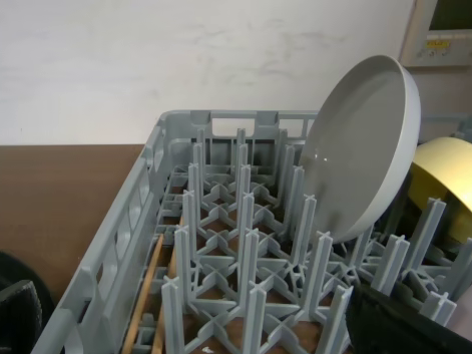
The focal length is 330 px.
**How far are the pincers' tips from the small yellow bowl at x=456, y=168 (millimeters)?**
286 mm

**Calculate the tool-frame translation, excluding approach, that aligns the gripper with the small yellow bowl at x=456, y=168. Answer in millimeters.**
221 mm to the right; 33 mm down

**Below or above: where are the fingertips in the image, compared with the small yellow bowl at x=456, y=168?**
below

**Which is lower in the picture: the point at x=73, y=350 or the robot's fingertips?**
the point at x=73, y=350

